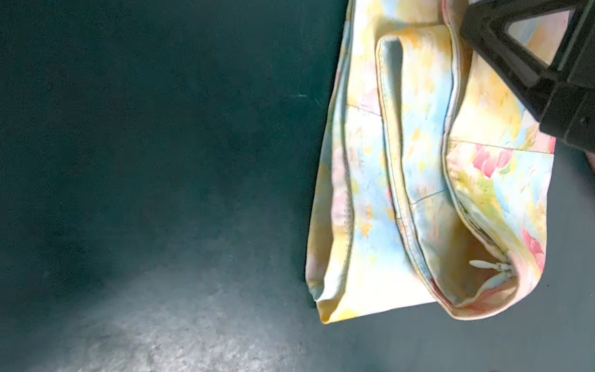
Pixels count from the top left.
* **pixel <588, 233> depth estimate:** 401 millimeters
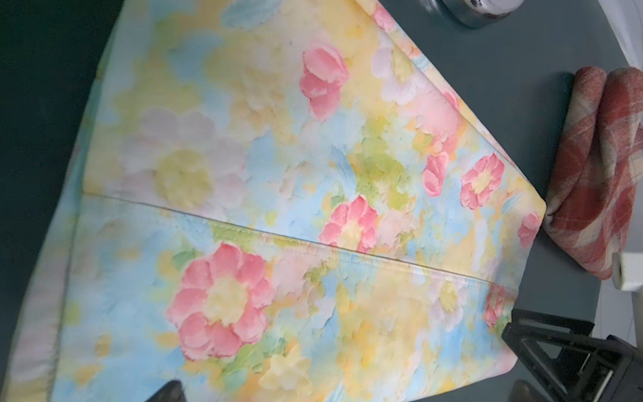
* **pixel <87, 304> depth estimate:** 127 millimeters
